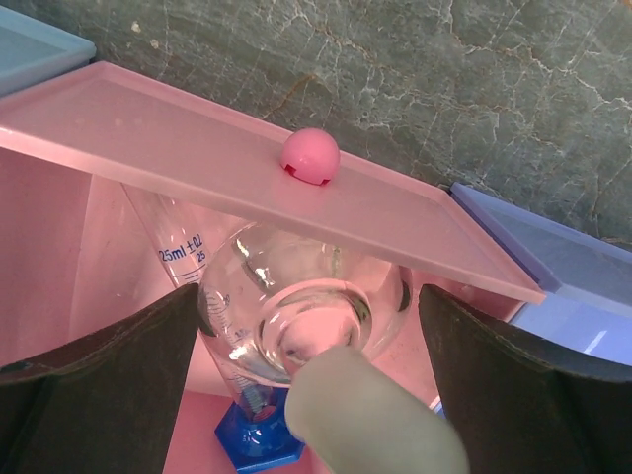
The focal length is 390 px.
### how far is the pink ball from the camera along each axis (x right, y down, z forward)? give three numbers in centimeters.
[-0.1, -2.6, 12.0]

